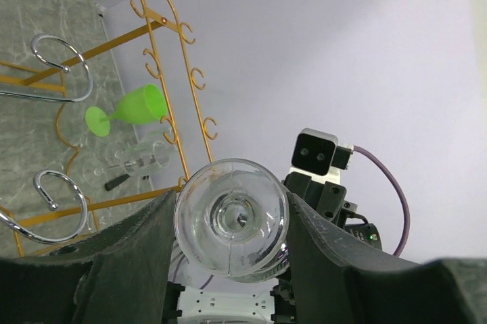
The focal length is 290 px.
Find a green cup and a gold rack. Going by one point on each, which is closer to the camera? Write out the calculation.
Green cup: at (143, 107), depth ≈ 62.1 cm
Gold rack: at (156, 21), depth ≈ 38.7 cm
Depths: 38.7 < 62.1
Closer to the camera: gold rack
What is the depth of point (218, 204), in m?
0.142
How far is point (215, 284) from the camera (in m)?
0.905
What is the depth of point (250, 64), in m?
0.763
